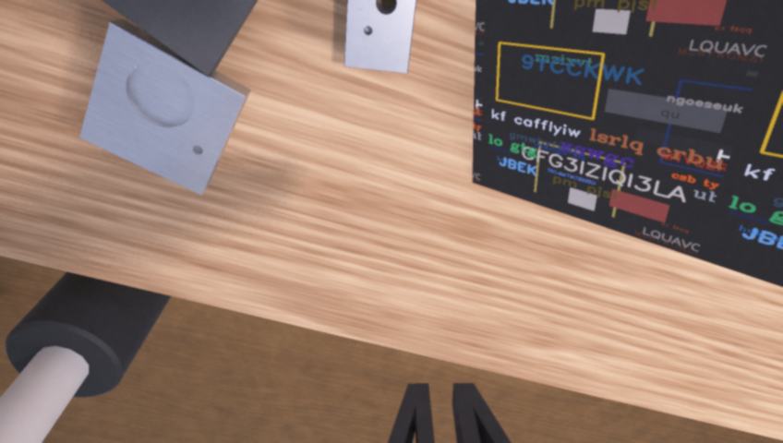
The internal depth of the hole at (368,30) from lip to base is 8 millimeters.
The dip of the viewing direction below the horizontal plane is 58 deg.
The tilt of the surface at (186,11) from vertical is 90 deg.
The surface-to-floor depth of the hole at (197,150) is 4 millimeters.
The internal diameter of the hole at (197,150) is 6 millimeters.
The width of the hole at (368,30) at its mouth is 5 millimeters.
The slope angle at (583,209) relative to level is 44 deg.
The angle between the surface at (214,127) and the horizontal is 0 deg.
